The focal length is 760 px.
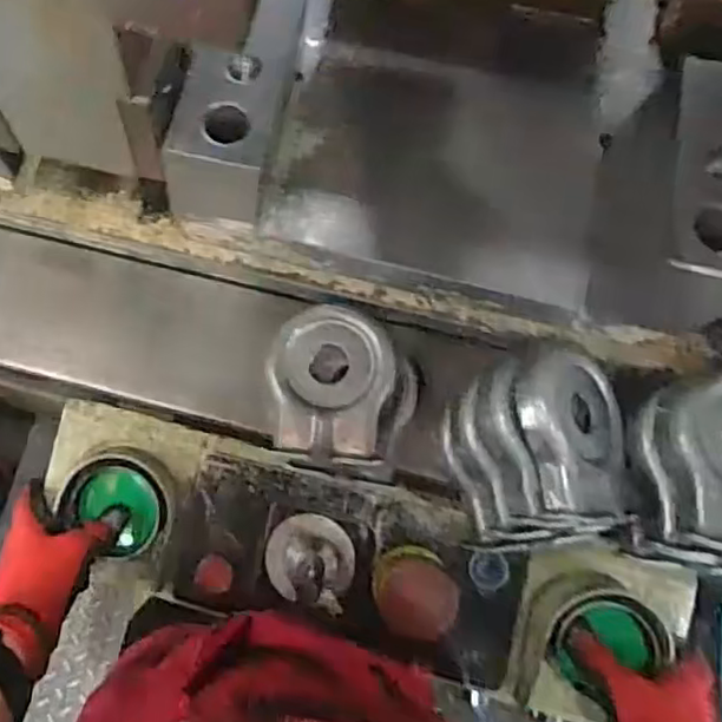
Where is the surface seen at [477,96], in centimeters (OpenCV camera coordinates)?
(7.9, -18.9, 54.6)

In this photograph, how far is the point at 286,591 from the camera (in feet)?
2.006

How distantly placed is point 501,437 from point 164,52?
35.0cm

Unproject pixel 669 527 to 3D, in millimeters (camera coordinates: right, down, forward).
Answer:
(195, 103, 587)

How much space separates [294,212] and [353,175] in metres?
0.050

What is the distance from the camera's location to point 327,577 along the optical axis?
24.13 inches

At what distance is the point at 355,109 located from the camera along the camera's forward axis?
0.536 metres

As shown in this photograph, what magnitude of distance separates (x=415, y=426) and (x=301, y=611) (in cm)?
16.5

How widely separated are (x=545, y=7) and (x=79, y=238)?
39.4 centimetres

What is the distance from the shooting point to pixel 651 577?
2.140 ft

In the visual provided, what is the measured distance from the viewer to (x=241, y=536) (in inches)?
24.15

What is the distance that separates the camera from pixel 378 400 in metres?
0.587

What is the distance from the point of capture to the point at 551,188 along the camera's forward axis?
1.849 ft

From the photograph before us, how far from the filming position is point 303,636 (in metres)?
0.520

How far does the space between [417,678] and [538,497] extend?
0.466 ft

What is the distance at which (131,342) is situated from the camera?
0.644 metres

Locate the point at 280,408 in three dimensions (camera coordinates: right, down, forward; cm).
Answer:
(-6.5, 3.3, 58.7)

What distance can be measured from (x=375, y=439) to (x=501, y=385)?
0.098 metres
